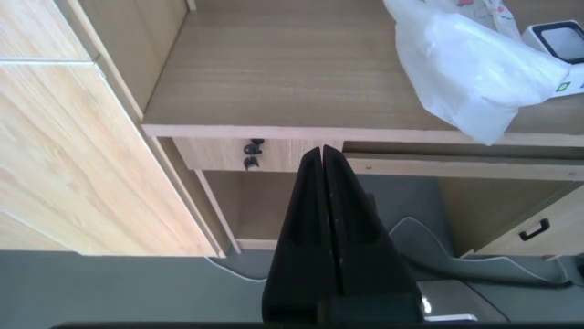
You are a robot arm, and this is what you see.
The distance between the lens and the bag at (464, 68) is 37.5 centimetres.
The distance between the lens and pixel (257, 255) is 106.2 centimetres.
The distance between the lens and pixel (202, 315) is 95.6 centimetres.
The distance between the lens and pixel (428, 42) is 41.1 centimetres.
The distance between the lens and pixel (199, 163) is 56.7 centimetres.
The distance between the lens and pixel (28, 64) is 37.9 centimetres.
